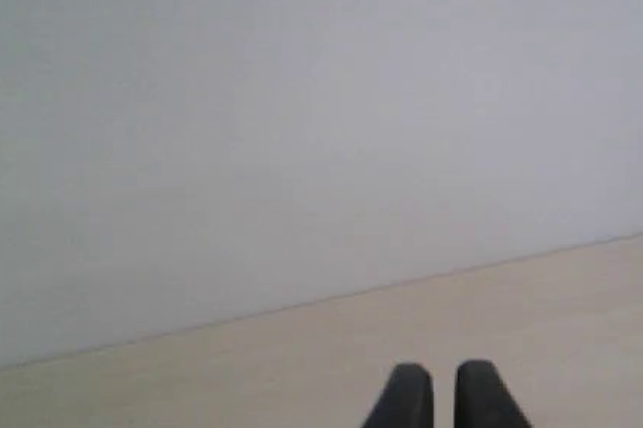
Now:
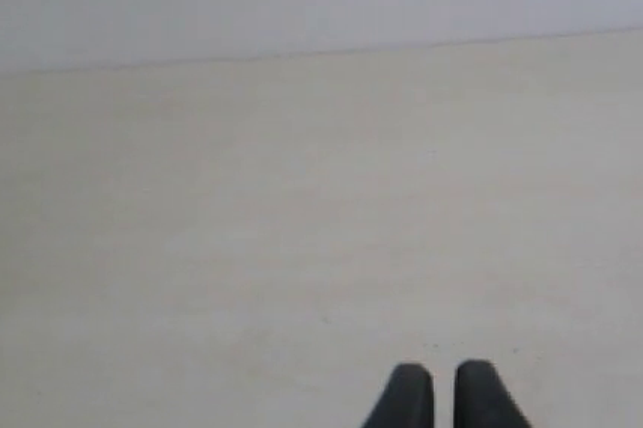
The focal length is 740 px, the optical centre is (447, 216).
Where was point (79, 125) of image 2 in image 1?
out of view
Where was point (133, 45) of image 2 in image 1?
[122, 338]
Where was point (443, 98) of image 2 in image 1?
[385, 354]
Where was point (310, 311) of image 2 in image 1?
out of view
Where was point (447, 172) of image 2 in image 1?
out of view
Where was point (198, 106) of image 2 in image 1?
[189, 392]
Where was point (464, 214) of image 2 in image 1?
out of view
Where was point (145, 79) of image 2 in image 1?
[138, 369]
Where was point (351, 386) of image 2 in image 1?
out of view
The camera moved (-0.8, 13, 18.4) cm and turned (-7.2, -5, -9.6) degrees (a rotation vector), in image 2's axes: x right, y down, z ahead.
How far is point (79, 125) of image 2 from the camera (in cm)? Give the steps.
In image 1: out of view, so can't triangulate
Depth ≈ 59.3 cm
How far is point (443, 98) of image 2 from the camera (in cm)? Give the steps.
In image 1: (385, 354)
Lens distortion: small
Corrected for the turn = (385, 354) rotated by (7.2, 5, 9.6) degrees = (436, 253)
Disparity in y = 253 − 98 = 155 px
Pixels from centre = 253 − 216 = 37 px
Depth = (focal length × move down − pixels from centre × move ahead) / disparity = (740 × 13 − 37 × 18.4) / 155 = (9620 − 680.8) / 155 = 8939.2 / 155 = 57.7 cm
